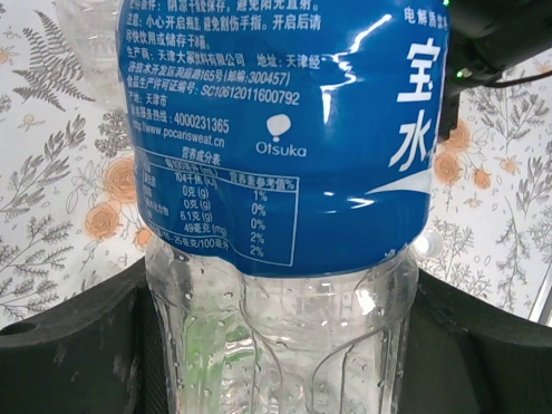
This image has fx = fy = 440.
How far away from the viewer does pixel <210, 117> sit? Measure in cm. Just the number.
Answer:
6.7
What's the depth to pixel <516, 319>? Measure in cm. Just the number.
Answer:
8.1
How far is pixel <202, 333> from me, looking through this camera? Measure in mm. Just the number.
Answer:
90
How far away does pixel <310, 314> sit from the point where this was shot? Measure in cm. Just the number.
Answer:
8.1
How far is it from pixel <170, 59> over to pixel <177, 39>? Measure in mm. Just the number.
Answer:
3
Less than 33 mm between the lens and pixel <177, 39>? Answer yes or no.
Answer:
no
